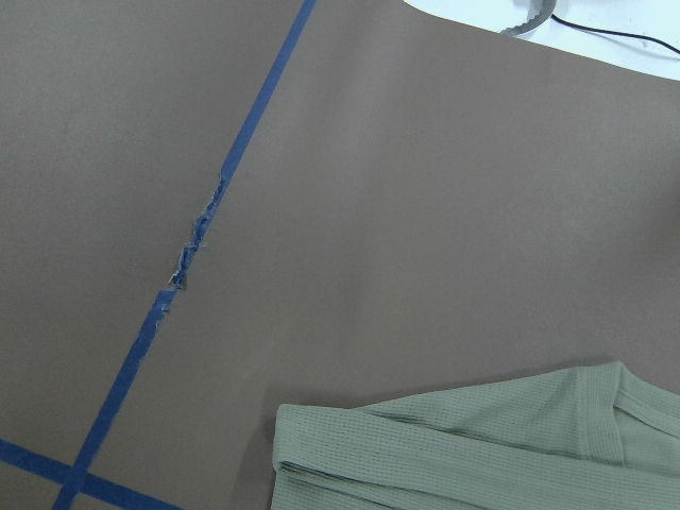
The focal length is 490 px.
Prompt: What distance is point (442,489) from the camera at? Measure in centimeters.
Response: 27.0

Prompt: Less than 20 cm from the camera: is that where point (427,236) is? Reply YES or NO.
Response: NO.

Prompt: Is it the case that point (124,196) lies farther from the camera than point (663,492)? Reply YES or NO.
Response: YES.

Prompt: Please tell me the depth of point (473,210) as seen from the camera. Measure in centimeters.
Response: 33.9

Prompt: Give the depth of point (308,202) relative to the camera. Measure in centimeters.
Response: 33.6

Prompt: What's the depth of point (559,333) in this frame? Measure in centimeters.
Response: 30.8

